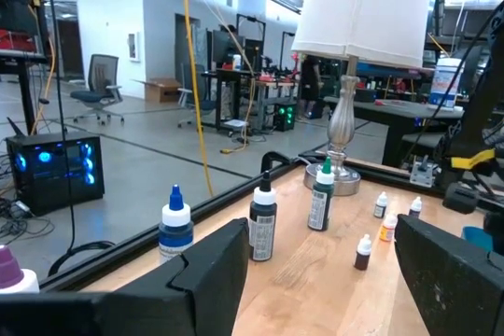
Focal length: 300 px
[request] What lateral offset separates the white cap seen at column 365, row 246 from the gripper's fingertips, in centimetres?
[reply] 8.7 cm to the right.
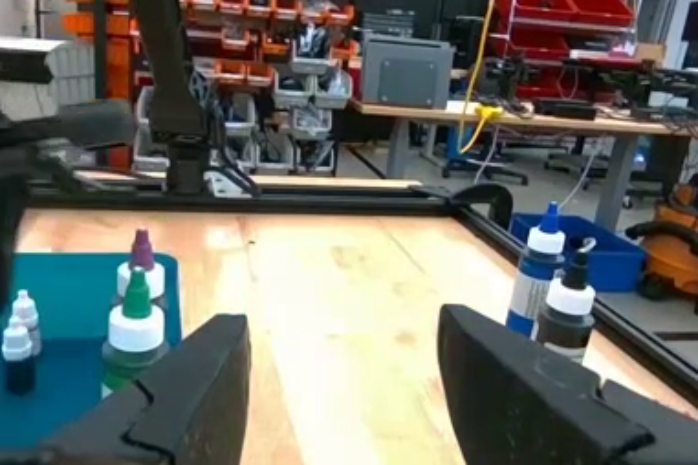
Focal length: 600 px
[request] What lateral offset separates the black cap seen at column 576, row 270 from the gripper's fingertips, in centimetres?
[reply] 17.7 cm to the right.
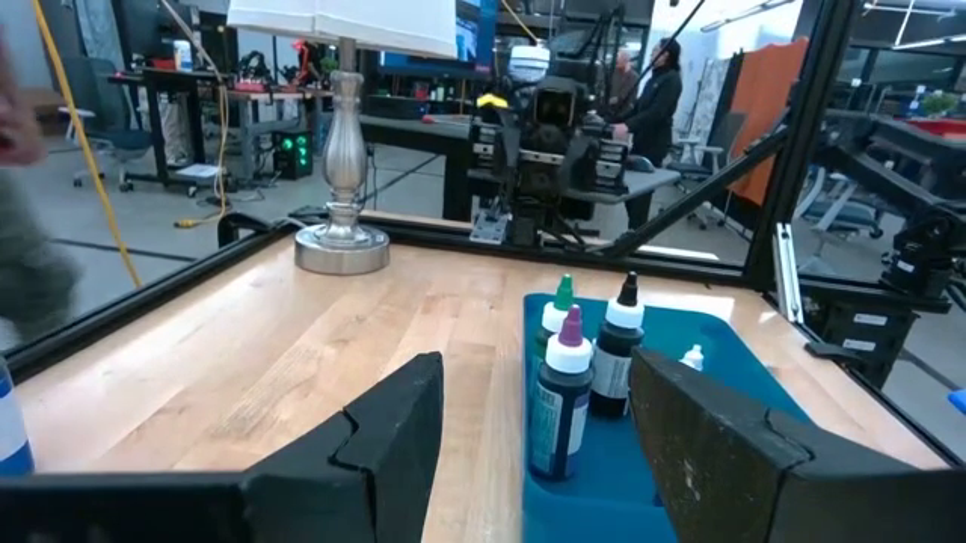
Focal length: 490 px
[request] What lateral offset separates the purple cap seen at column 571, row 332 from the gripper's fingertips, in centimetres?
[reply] 4.2 cm to the right.
